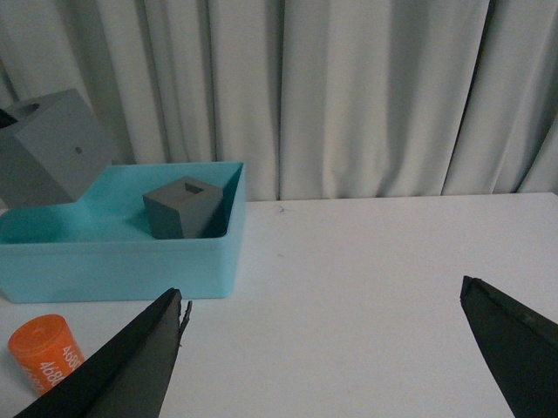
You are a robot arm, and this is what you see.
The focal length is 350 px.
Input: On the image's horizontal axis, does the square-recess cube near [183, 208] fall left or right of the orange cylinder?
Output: right
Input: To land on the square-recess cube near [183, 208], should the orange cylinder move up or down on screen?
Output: up
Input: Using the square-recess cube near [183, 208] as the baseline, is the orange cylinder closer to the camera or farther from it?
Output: closer
